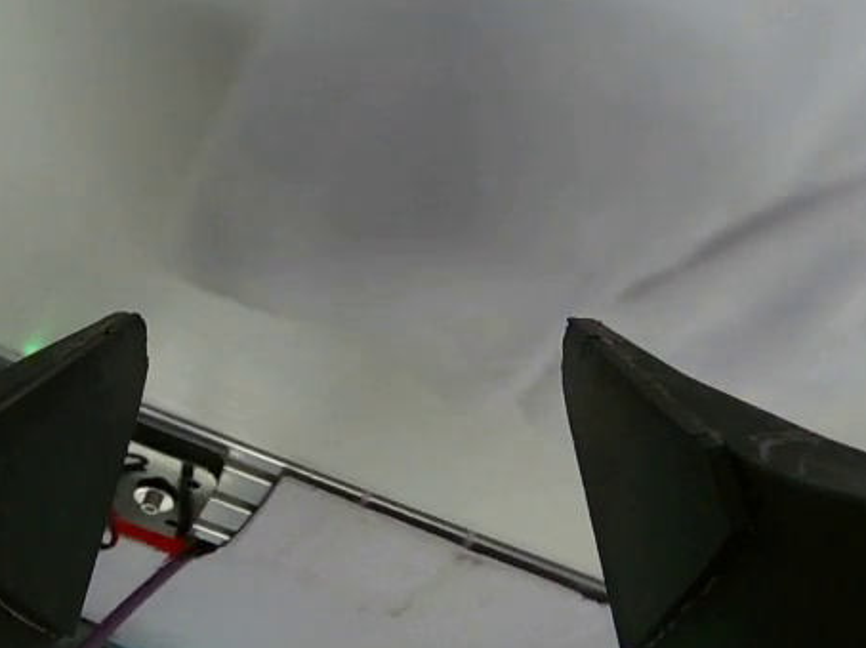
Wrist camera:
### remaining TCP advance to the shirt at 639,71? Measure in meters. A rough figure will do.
about 0.07 meters

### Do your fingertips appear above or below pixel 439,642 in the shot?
above

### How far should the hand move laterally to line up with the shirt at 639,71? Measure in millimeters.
72 millimeters to the right

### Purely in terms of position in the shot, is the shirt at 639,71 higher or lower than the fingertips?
higher

